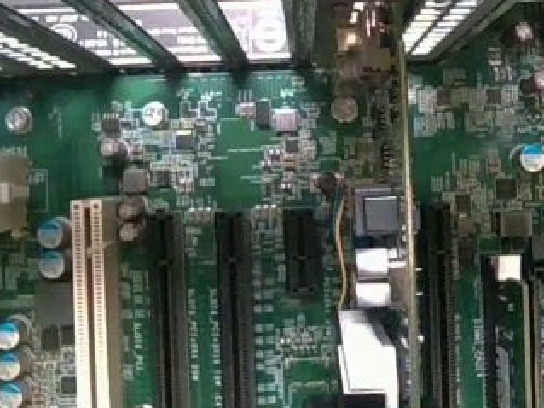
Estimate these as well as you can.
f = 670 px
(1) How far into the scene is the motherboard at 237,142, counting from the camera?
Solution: 208 mm
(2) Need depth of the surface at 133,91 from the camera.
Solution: 210 mm
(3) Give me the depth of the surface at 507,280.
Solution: 187 mm
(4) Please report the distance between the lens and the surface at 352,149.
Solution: 206 mm
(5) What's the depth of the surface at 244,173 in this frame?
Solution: 209 mm
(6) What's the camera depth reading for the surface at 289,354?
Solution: 210 mm
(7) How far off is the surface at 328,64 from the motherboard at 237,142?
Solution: 37 mm
